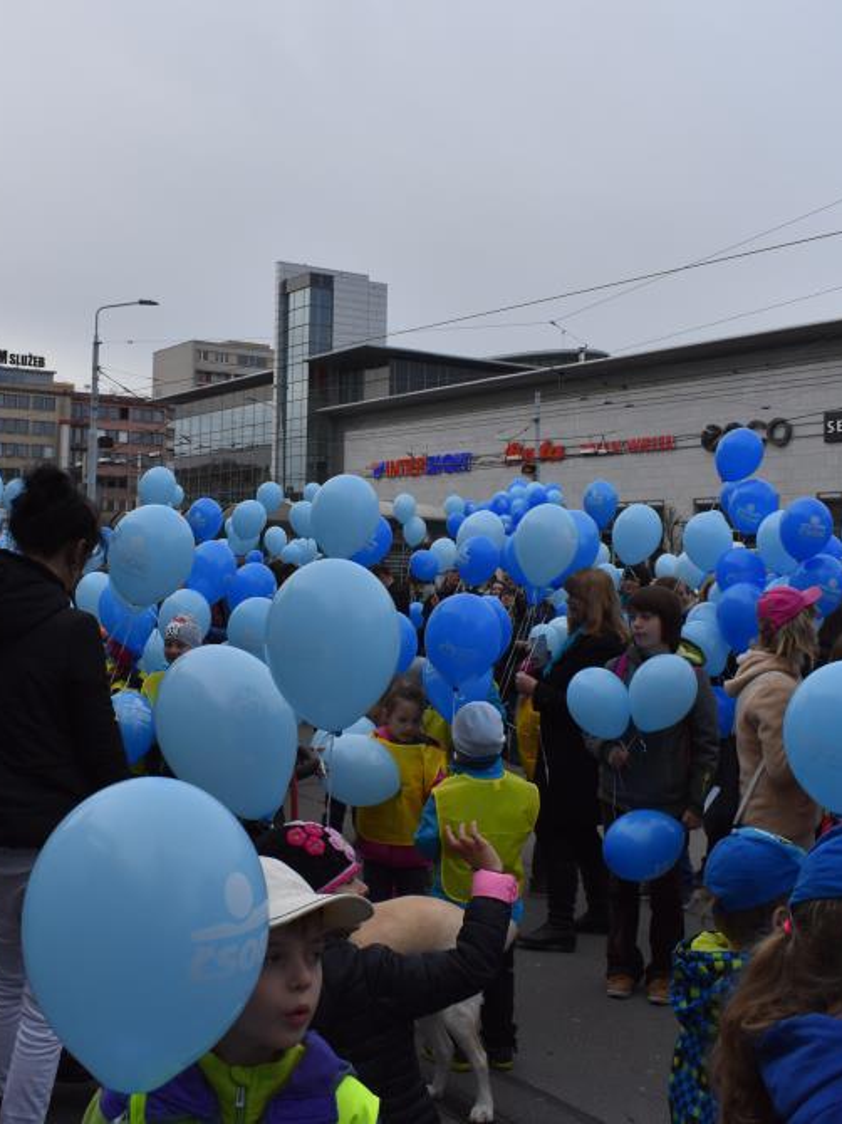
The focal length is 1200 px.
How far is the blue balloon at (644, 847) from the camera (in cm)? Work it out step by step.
Opposite edges: (602, 847), (685, 847)
Actual size ≈ 33.8 cm
Size in the image = 685 − 602 = 83 px
Depth = focal length × actual size ÷ size in the image = 1200 × 33.8 ÷ 83 = 488.7 cm
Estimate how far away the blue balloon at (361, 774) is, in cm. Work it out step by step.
Opposite edges: (325, 770), (399, 770)
Actual size ≈ 29.6 cm
Size in the image = 399 − 325 = 74 px
Depth = focal length × actual size ÷ size in the image = 1200 × 29.6 ÷ 74 = 480.0 cm
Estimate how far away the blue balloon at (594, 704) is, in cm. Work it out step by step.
Opposite edges: (598, 667), (598, 741)
Actual size ≈ 33.0 cm
Size in the image = 741 − 667 = 74 px
Depth = focal length × actual size ÷ size in the image = 1200 × 33.0 ÷ 74 = 535.1 cm
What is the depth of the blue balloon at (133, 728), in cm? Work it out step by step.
Opposite edges: (122, 690), (141, 762)
Actual size ≈ 30.7 cm
Size in the image = √((141 − 122)² + (762 − 690)²) = 74 px
Depth = focal length × actual size ÷ size in the image = 1200 × 30.7 ÷ 74 = 497.8 cm
